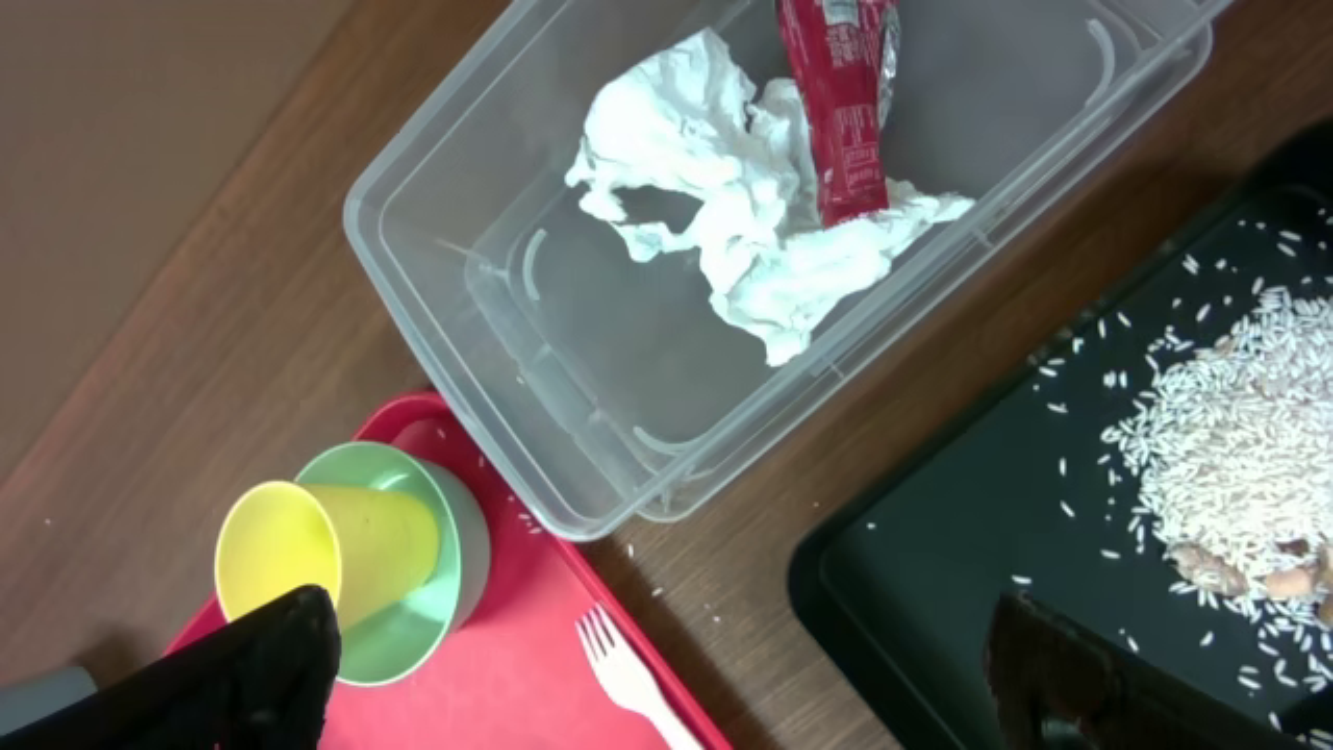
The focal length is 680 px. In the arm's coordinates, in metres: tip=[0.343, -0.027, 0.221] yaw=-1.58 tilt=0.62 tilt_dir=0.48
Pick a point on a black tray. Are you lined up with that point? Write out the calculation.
Black tray: pixel (904, 565)
Where the gripper would land, going straight down: (818, 503)
Gap right in the image ≈ 0.037 m
Gap up in the image ≈ -0.026 m
Image right, in the arm's axes = (cos(yaw), sin(yaw)) = (cos(-1.58), sin(-1.58)) = (-0.009, -1.000)
Image up, in the arm's axes = (-sin(yaw), cos(yaw)) = (1.000, -0.009)
Move = gap right × image right + gap up × image up = 0.037 × (-0.009, -1.000) + (-0.026) × (1.000, -0.009) = (-0.026, -0.037) m
Goal = tip + move = (0.343, -0.027) + (-0.026, -0.037) = (0.317, -0.064) m
Distance to move = √((-0.026)² + (-0.037)²) = 0.045 m
Lined up (within 0.02 m)? 0.045 ≥ 0.02, so no
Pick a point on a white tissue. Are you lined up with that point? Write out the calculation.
White tissue: pixel (669, 138)
Where the gripper would land, going straight down: (818, 503)
Gap right in the image ≈ -0.053 m
Gap up in the image ≈ 0.155 m
Image right, in the arm's axes = (cos(yaw), sin(yaw)) = (cos(-1.58), sin(-1.58)) = (-0.009, -1.000)
Image up, in the arm's axes = (-sin(yaw), cos(yaw)) = (1.000, -0.009)
Move = gap right × image right + gap up × image up = -0.053 × (-0.009, -1.000) + 0.155 × (1.000, -0.009) = (0.155, 0.052) m
Goal = tip + move = (0.343, -0.027) + (0.155, 0.052) = (0.498, 0.025) m
Distance to move = √(0.155² + 0.052²) = 0.163 m
Lined up (within 0.02 m)? 0.163 ≥ 0.02, so no
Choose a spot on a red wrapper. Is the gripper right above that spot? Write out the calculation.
Red wrapper: pixel (830, 32)
Where the gripper would land, going straight down: (818, 503)
Gap right in the image ≈ 0.012 m
Gap up in the image ≈ 0.208 m
Image right, in the arm's axes = (cos(yaw), sin(yaw)) = (cos(-1.58), sin(-1.58)) = (-0.009, -1.000)
Image up, in the arm's axes = (-sin(yaw), cos(yaw)) = (1.000, -0.009)
Move = gap right × image right + gap up × image up = 0.012 × (-0.009, -1.000) + 0.208 × (1.000, -0.009) = (0.208, -0.014) m
Goal = tip + move = (0.343, -0.027) + (0.208, -0.014) = (0.551, -0.041) m
Distance to move = √(0.208² + (-0.014)²) = 0.208 m
Lined up (within 0.02 m)? 0.208 ≥ 0.02, so no
